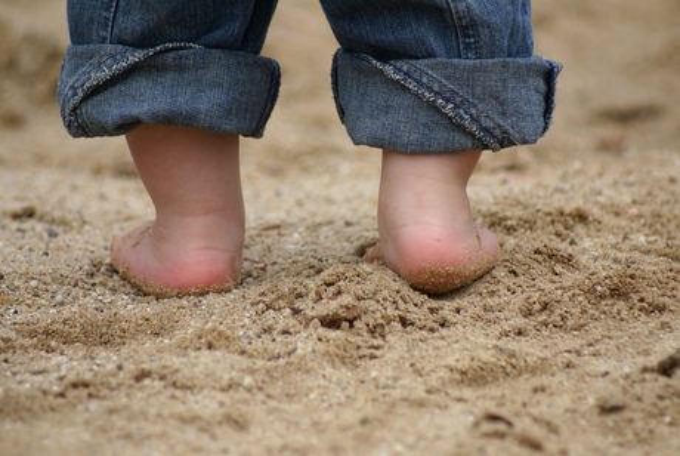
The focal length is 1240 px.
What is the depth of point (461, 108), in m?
0.60
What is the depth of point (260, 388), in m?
0.53
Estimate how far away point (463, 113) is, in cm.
59.9
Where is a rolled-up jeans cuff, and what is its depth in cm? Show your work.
Position in the image: (445, 102)
Edge pixels: (336, 99), (552, 102)
Size in the image = sqrt((552 - 336)^2 + (102 - 99)^2) = 216 px
True size ≈ 10.5 cm
Depth = focal length * true size / size in the image = 1240 * 10.5 / 216 = 60.3 cm
